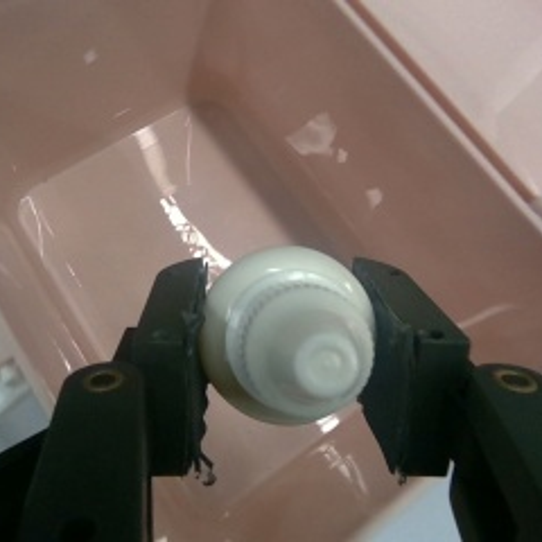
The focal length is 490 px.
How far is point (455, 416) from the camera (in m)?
0.075
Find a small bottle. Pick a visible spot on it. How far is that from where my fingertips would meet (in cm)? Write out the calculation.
Where the fingertips would meet: pixel (275, 299), depth: about 11.2 cm
Small bottle: pixel (287, 310), depth: about 7.7 cm
Ahead = object depth - fingertip depth = 7.7 - 11.2 = -3.5 cm
Right of the fingertips: about -0.1 cm
Down from the fingertips: about 0.0 cm
Straight-line distance = sqrt(ahead^2 + right^2 + down^2) = sqrt((-3.5)^2 + (-0.1)^2 + 0.0^2) = 3.5 cm
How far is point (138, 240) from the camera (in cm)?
27.9
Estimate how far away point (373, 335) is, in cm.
8.7
